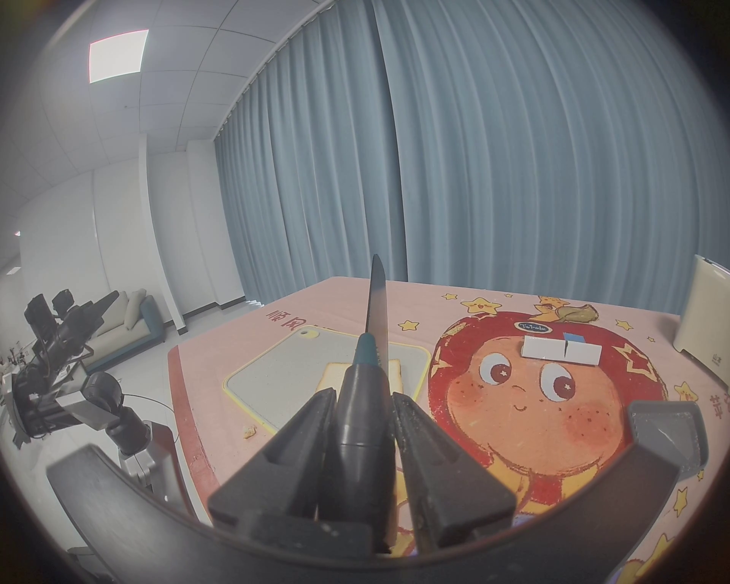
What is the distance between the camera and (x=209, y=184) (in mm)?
2387

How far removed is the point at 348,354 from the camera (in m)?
0.286

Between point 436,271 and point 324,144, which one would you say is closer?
point 436,271

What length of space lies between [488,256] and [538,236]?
243 mm

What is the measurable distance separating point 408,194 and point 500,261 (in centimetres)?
55.1

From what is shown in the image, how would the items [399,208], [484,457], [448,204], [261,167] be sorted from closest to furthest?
[484,457] → [448,204] → [399,208] → [261,167]

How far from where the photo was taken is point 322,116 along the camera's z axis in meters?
1.063

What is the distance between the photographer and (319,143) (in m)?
1.172

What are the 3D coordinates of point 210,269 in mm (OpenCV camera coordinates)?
(-2479, -360, 2689)

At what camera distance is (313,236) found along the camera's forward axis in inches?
59.92

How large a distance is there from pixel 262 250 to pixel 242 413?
2.293 meters

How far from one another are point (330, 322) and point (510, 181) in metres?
0.906

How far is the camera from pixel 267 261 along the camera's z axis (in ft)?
7.025

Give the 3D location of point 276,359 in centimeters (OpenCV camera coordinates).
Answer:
(-14.0, 10.9, 29.1)

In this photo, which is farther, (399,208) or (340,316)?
(399,208)

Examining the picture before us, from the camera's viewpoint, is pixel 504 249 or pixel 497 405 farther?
pixel 504 249

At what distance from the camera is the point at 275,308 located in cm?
51.4

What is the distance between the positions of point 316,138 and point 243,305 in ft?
8.915

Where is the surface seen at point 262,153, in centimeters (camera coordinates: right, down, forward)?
(-102.4, -138.8, 159.2)

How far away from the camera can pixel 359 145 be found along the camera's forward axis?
3.245ft

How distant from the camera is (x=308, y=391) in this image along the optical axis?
8.77 inches

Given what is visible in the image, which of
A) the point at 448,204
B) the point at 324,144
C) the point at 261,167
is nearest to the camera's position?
the point at 448,204

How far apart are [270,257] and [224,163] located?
5.943ft
